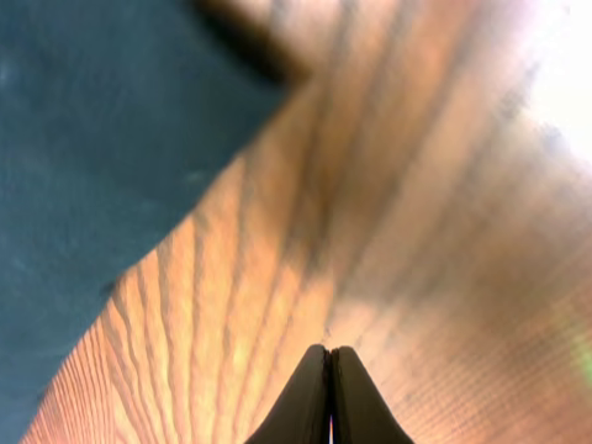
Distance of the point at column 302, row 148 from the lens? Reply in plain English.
The depth of the point at column 302, row 148 is 81 mm.
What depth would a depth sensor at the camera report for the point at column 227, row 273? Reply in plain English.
Measured from the camera, the point at column 227, row 273 is 115 mm away.
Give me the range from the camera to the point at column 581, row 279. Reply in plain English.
Looking through the camera, the point at column 581, row 279 is about 87 mm away.
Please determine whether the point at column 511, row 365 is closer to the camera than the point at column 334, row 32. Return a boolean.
False
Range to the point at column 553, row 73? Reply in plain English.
The point at column 553, row 73 is at a depth of 61 mm.
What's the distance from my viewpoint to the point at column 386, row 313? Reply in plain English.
The range from the camera to the point at column 386, row 313 is 111 mm.
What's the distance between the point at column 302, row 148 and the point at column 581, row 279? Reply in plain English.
Measured point to point, the point at column 302, row 148 and the point at column 581, row 279 are 71 mm apart.
